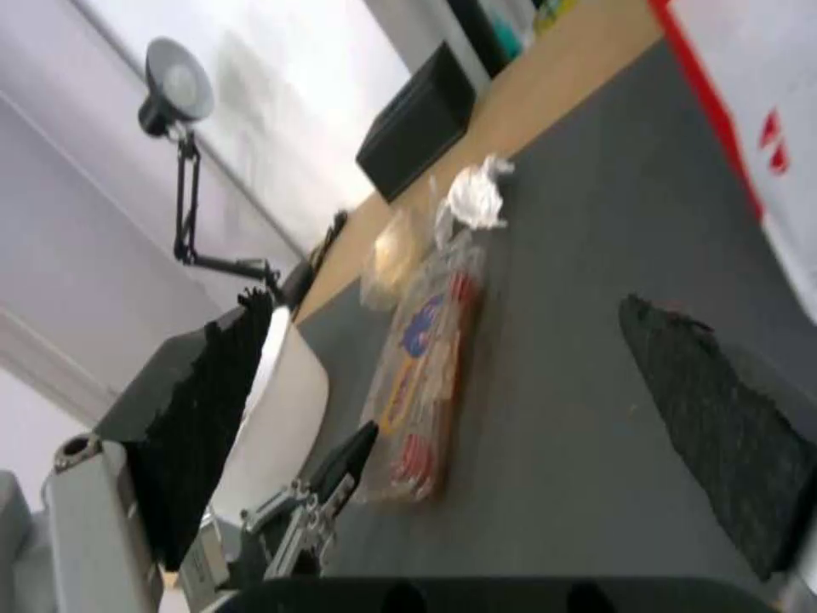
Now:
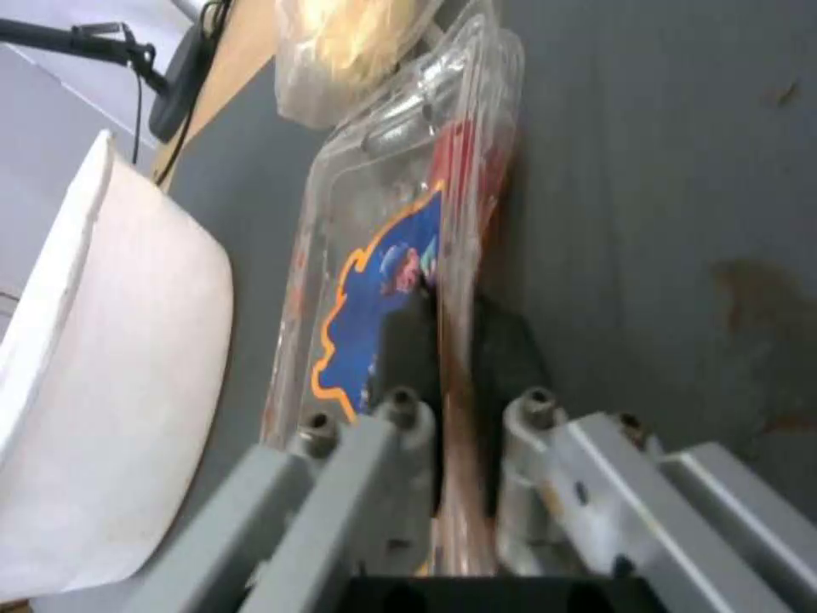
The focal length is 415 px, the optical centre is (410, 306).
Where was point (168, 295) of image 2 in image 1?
[307, 373]
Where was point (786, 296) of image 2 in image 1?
[490, 338]
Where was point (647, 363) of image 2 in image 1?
[464, 361]
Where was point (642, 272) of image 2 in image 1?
[467, 340]
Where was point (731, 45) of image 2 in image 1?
[494, 281]
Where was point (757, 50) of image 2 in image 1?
[497, 283]
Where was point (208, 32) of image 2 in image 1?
[314, 266]
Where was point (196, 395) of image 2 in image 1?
[313, 419]
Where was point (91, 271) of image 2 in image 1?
[286, 354]
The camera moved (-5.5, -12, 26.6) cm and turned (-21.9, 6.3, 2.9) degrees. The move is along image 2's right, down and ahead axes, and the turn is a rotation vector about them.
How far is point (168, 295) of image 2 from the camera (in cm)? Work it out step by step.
Match in image 1: (307, 373)
Lens distortion: small, but non-square pixels can throw off triangulation
Estimated depth ~ 22.7 cm
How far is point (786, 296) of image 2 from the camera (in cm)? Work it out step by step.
Match in image 1: (490, 338)
Lens distortion: small
With the camera's turn undone = (490, 338) rotated by (21.9, -6.3, -2.9) degrees = (443, 173)
Shift in x = 443 - 786 = -343 px
Pixels from centre = 443 - 410 = 33 px
Depth = (focal length * move right - pixels from centre * move ahead) / shift = (415 * (-5.5) - 33 * 26.6) / (-343) = (-2282.5 - 877.8) / (-343) = -3160.3 / (-343) = 9.2 cm
